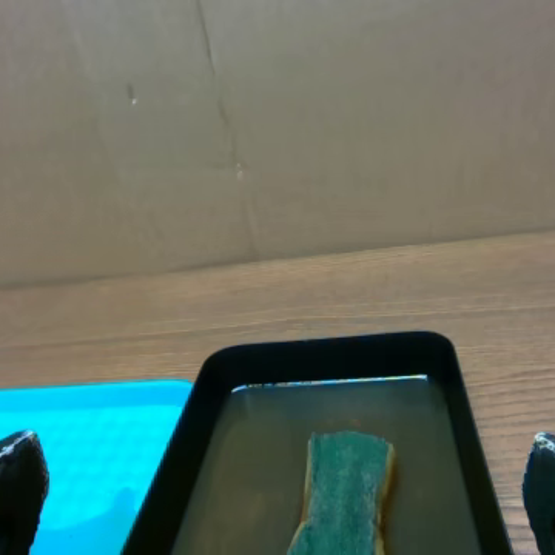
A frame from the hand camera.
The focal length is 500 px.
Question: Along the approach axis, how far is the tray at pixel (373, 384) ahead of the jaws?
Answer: Roughly 247 millimetres

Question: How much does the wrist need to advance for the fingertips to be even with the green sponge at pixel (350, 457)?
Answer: Roughly 149 millimetres

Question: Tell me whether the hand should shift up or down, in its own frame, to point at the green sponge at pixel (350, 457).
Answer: Down

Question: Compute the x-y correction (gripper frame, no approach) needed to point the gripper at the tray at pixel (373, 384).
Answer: 69 millimetres to the right; 167 millimetres down

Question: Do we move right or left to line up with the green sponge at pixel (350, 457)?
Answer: Right

